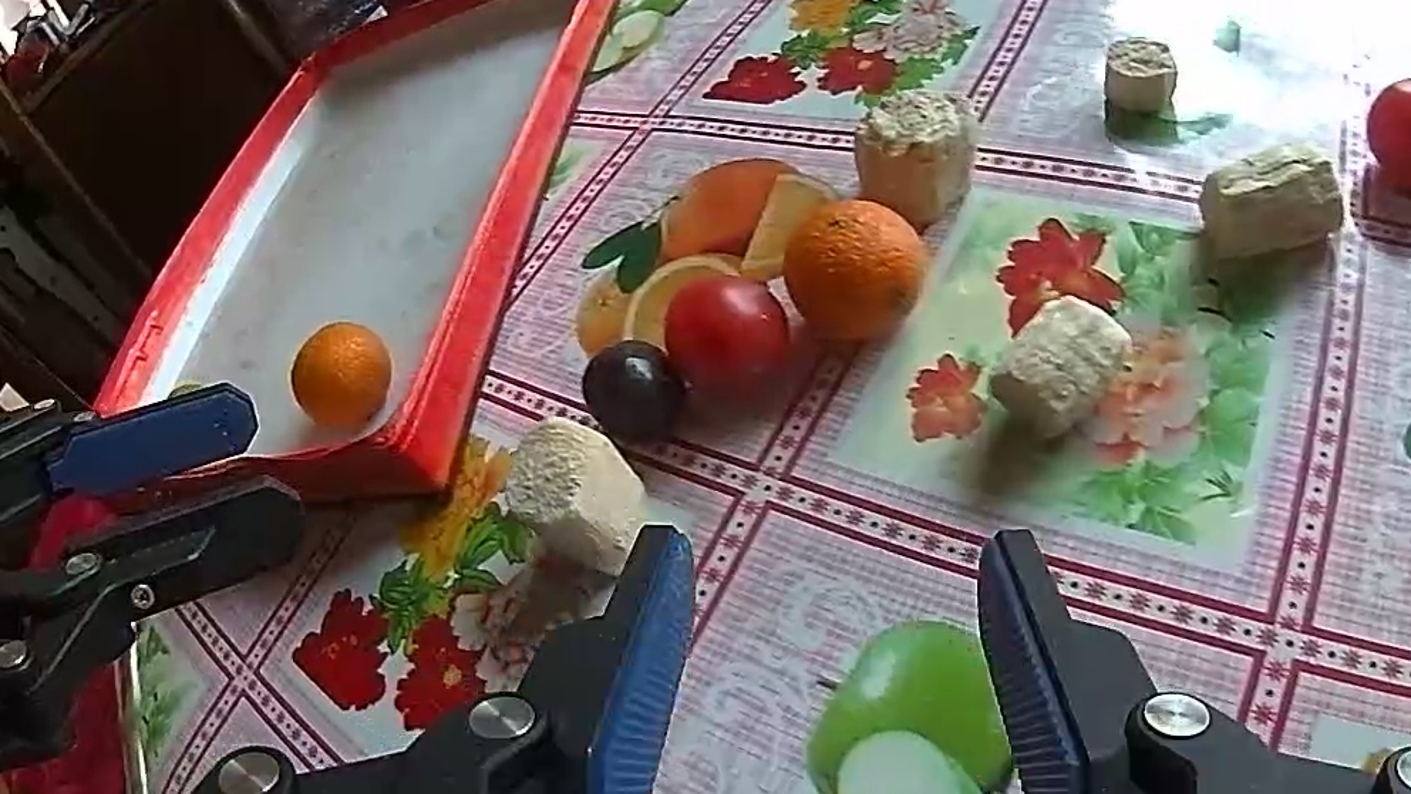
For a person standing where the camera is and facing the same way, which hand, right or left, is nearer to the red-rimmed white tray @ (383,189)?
Left.
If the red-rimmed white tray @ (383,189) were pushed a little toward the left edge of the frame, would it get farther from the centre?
Yes.
